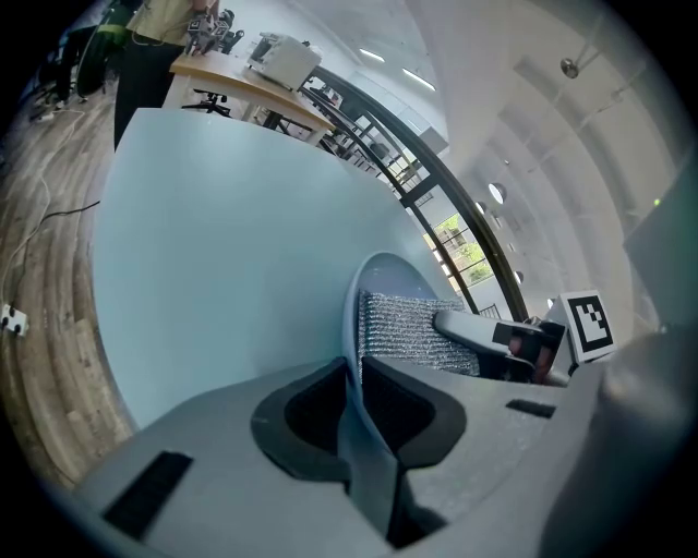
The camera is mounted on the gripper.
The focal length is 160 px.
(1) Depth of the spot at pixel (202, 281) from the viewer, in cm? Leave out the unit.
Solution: 8.6
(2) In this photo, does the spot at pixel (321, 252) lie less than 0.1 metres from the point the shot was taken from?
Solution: no
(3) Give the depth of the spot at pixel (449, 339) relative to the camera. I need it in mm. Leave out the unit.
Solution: 153
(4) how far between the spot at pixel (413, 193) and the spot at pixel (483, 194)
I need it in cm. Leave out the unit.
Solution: 610.4
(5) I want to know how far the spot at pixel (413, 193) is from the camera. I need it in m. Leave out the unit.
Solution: 0.730
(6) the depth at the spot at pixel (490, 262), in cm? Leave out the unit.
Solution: 63.8
